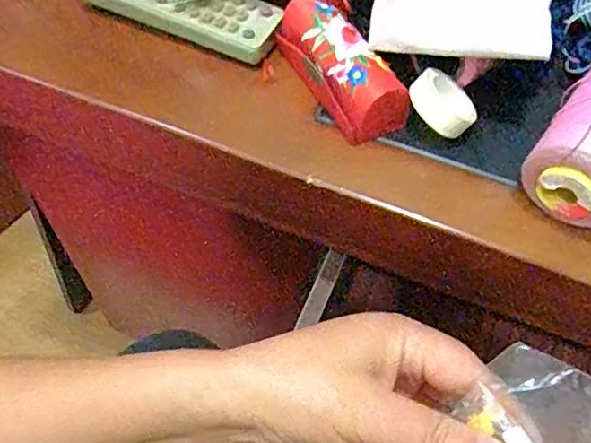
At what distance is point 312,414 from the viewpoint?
234 millimetres

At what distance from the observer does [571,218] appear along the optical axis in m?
0.27

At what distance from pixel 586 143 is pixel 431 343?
10.7 cm

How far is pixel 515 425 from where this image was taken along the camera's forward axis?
0.24 m

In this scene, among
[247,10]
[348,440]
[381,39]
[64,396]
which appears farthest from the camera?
[247,10]

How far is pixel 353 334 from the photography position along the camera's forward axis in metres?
0.26

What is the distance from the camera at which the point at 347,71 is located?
299 millimetres

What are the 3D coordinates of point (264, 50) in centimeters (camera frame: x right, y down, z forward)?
(-1.7, -9.3, 33.1)

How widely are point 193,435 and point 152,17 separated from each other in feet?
0.77

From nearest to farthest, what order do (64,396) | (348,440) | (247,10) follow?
1. (348,440)
2. (64,396)
3. (247,10)

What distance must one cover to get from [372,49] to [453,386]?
17.3 cm

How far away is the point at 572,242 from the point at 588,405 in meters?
0.09

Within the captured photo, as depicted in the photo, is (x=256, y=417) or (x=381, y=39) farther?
(x=381, y=39)

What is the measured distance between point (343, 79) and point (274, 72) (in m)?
0.05

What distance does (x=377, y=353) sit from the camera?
9.84 inches

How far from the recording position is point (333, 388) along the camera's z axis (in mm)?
236

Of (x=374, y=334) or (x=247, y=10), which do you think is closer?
(x=374, y=334)

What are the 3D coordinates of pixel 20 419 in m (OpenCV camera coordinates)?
(-0.134, 0.097, 0.269)

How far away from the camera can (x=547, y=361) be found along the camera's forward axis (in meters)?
0.23

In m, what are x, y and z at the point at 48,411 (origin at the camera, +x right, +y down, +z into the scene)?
(-0.120, 0.093, 0.268)

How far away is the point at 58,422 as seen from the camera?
0.876 feet

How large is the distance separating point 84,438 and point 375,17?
252 millimetres
